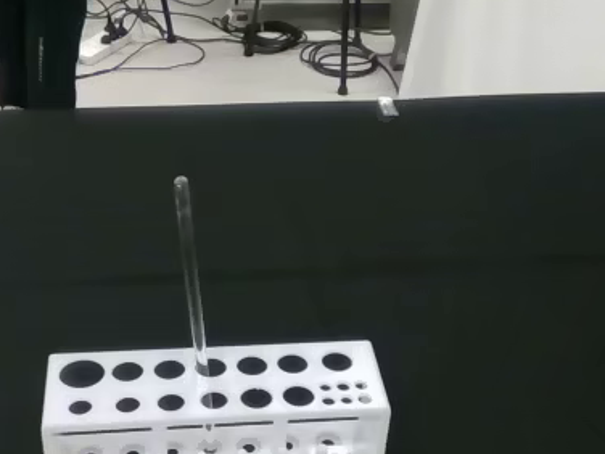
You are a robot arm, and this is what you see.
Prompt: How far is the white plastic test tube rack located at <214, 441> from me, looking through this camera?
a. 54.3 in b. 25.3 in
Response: b. 25.3 in

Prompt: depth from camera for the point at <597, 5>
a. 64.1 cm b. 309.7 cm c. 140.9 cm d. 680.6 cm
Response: c. 140.9 cm

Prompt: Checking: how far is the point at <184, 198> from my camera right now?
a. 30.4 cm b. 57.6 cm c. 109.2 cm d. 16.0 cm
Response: b. 57.6 cm

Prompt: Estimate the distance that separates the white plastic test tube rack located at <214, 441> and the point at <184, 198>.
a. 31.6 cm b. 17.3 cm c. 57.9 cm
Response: b. 17.3 cm

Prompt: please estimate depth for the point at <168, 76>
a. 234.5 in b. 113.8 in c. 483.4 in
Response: b. 113.8 in

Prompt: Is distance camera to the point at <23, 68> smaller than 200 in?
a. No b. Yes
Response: b. Yes

